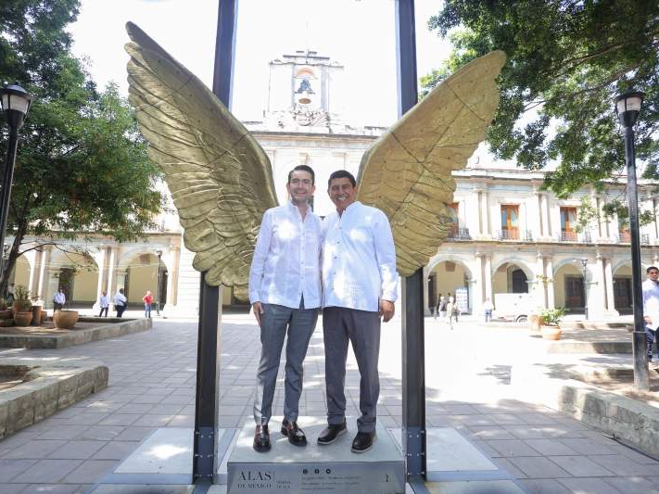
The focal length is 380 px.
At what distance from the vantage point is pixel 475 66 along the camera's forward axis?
2466 mm

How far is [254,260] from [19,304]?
1094 centimetres

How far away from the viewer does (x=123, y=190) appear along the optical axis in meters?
9.69

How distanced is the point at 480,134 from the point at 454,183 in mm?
359

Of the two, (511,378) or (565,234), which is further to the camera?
(565,234)

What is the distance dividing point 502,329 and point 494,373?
30.3 ft

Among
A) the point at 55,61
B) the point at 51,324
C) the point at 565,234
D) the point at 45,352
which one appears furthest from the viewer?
the point at 565,234

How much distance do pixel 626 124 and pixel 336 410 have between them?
5.68 metres

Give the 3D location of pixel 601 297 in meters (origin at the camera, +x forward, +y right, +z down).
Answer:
(24.49, 17.17, 3.21)

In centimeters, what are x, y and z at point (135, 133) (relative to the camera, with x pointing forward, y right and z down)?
(1061, -545, -318)

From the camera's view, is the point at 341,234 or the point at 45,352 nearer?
the point at 341,234

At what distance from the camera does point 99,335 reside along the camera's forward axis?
32.3ft

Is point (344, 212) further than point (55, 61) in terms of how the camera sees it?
No

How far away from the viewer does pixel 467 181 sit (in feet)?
81.3

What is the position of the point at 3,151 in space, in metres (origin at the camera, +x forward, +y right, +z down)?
(8.06, -7.04, -2.06)

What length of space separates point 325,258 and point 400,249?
26.2 inches

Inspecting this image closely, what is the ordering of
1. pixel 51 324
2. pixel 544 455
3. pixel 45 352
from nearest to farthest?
pixel 544 455
pixel 45 352
pixel 51 324

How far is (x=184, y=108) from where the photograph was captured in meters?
2.33

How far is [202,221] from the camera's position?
2.60m

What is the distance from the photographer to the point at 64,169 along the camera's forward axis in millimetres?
8999

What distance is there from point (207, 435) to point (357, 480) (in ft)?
3.43

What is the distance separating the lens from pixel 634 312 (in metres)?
5.15

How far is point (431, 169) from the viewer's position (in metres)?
2.72
